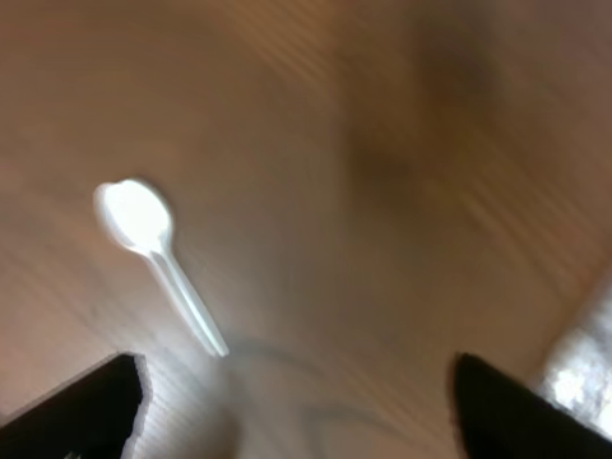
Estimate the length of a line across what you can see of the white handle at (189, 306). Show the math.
True span ≈ 10.6 cm
Endpoints: (155, 252), (222, 356)
Span in the image = √((222 − 155)² + (356 − 252)²) = 124 px
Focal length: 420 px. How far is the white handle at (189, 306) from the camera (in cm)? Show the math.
Distance = focal length × true span / span in the image = 420 × 10.6 / 124 = 35.9 cm
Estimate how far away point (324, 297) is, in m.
0.359
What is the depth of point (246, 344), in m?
0.355
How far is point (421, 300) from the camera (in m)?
0.362
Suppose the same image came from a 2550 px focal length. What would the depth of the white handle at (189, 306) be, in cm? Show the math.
Distance = focal length × true span / span in the image = 2550 × 10.6 / 124 = 218.0 cm
